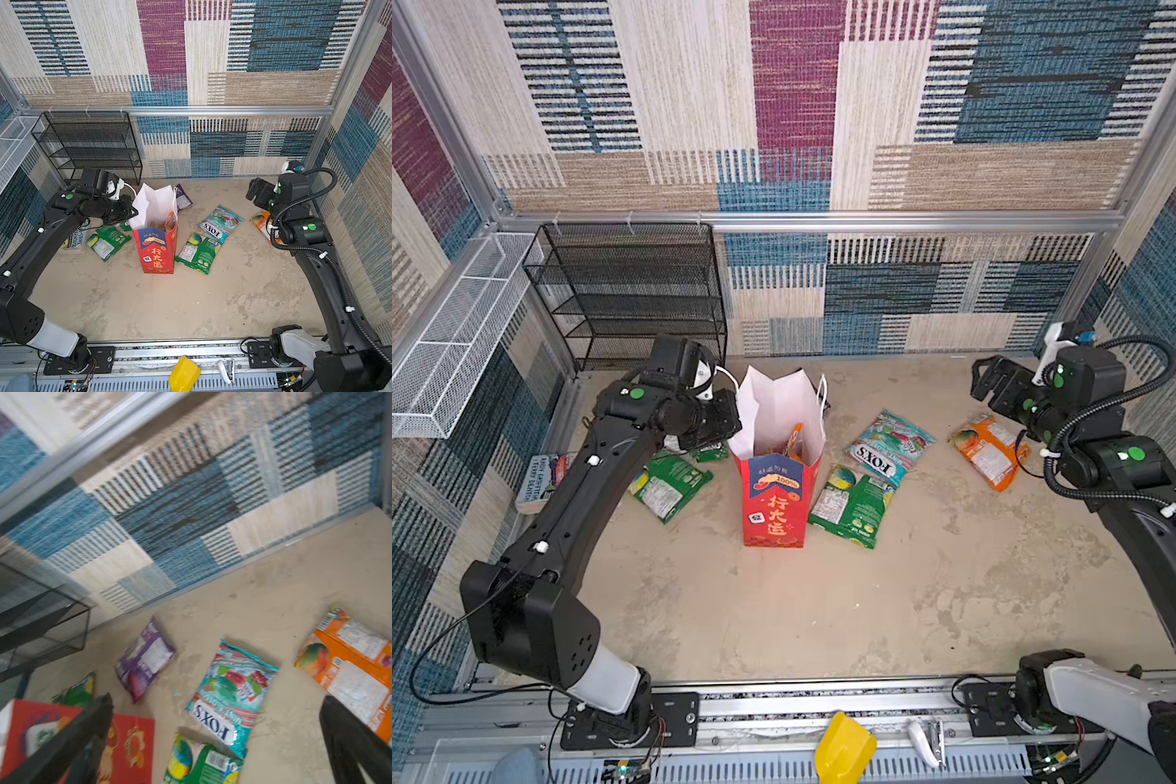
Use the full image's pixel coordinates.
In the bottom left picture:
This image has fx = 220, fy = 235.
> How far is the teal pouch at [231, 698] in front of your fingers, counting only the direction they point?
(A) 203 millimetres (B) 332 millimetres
A
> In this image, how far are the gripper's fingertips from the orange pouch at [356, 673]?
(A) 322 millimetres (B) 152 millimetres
A
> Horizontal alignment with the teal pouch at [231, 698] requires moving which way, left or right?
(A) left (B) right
B
